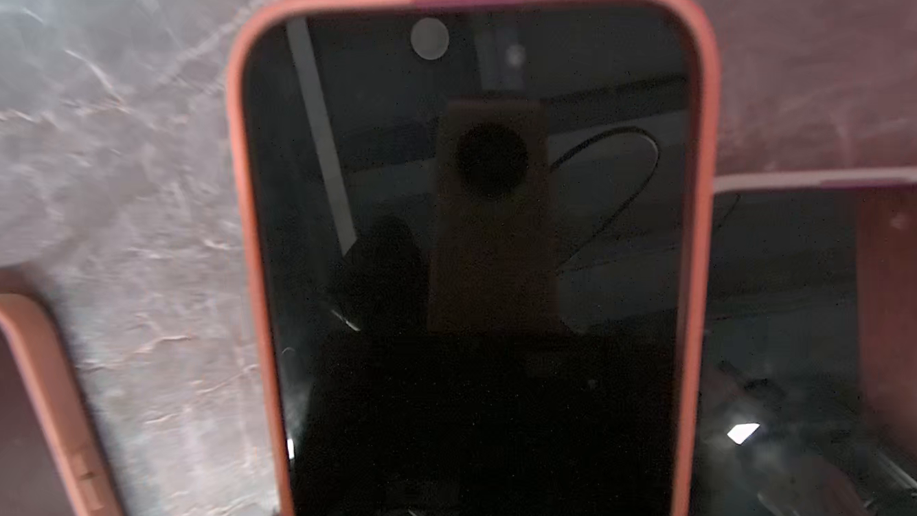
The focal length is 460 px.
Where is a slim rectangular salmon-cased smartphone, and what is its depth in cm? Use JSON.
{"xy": [406, 293], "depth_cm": 8.2}
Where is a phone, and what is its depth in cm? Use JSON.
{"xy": [887, 301], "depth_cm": 10.0}
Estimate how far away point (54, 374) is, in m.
0.141
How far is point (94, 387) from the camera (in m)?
0.147
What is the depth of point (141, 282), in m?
0.137
